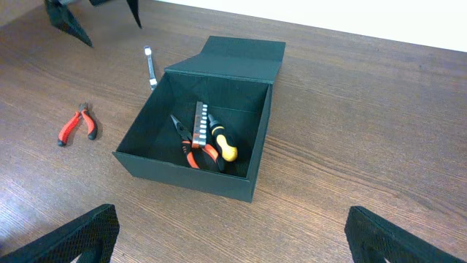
1. in the photo, which way should the gripper shift sideways to get out of the way of the dark green box @ [224, 77]?
right
2. What should the robot do to move the screwdriver @ [228, 150] to where the dark green box @ [224, 77] is? Give the distances along the camera's left/right, up/down and forward/back. [inches] No need to be exact. Use signs: + is left and up and forward.
0, 5, 1
